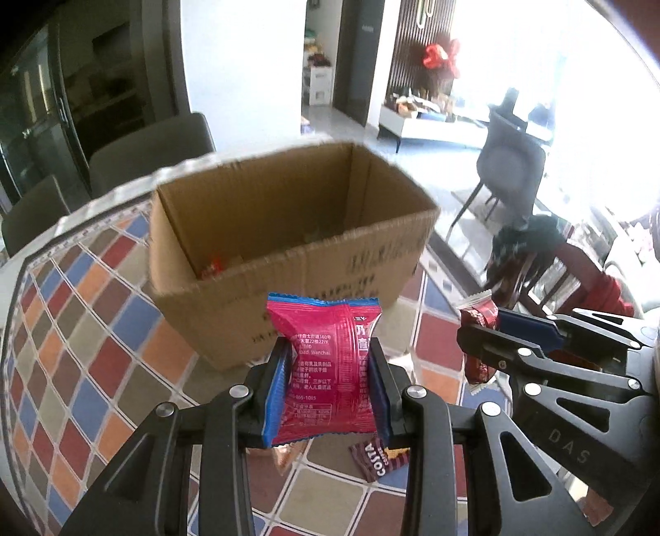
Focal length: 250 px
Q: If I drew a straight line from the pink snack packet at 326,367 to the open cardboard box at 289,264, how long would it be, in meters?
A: ~0.077 m
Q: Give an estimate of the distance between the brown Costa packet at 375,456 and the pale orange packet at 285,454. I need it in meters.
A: ~0.091 m
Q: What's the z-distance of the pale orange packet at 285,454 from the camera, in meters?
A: Somewhere near 0.181 m.
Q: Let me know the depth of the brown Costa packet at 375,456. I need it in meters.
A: It's about 0.204 m away.
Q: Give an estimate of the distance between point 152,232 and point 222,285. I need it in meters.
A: It's about 0.086 m.
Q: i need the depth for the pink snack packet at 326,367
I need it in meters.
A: Close to 0.099 m.
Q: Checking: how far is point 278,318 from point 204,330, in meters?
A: ~0.091 m
